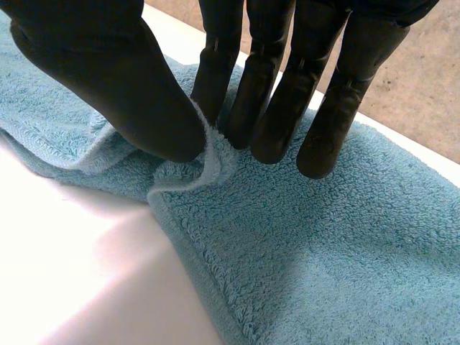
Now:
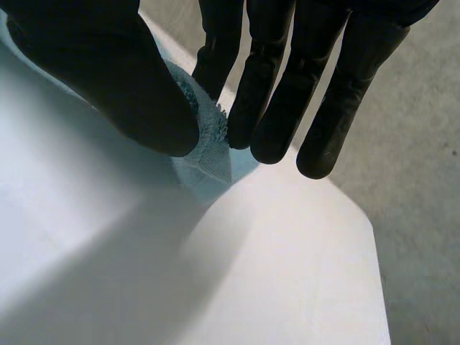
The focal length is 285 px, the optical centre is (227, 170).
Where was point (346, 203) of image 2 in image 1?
out of view
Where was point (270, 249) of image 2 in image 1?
out of view
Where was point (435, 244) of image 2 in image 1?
out of view
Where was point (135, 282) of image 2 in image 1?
out of view
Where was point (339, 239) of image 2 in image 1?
out of view
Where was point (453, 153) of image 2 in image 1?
out of view
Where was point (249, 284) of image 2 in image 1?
out of view
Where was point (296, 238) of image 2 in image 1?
out of view
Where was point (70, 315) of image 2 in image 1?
out of view
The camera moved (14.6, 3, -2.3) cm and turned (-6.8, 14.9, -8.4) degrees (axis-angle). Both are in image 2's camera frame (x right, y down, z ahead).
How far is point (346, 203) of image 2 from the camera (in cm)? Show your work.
Same point in image 1: out of view, so can't triangulate
Estimated depth ~ 60.9 cm
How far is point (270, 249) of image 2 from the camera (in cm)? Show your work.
Same point in image 1: out of view, so can't triangulate
Estimated depth ~ 34.0 cm
